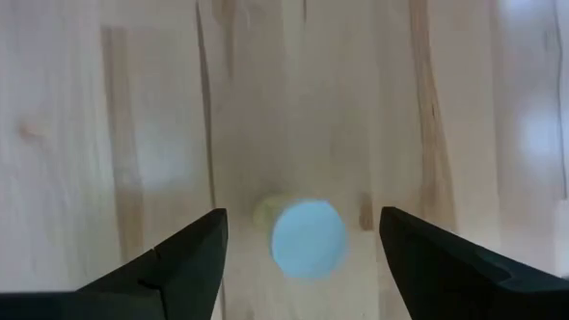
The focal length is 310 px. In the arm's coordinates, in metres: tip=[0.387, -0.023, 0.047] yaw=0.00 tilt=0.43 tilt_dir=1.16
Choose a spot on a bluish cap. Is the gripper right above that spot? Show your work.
Bluish cap: at (308, 237)
Spot straight below the gripper: (311, 225)
Error right in the image ≈ -0.002 m
Error up in the image ≈ -0.004 m
Image right, in the arm's axes = (cos(yaw), sin(yaw)) = (cos(0.00), sin(0.00)) = (1.000, 0.000)
Image up, in the arm's axes = (-sin(yaw), cos(yaw)) = (0.000, 1.000)
Move = error right × image right + error up × image up = -0.002 × (1.000, 0.000) + (-0.004) × (0.000, 1.000) = (-0.002, -0.004) m
Target = tip + move = (0.387, -0.023) + (-0.002, -0.004) = (0.385, -0.027) m
Length of the move = √((-0.002)² + (-0.004)²) = 0.004 m
Lined up (within 0.02 m)? 0.004 < 0.02, so yes
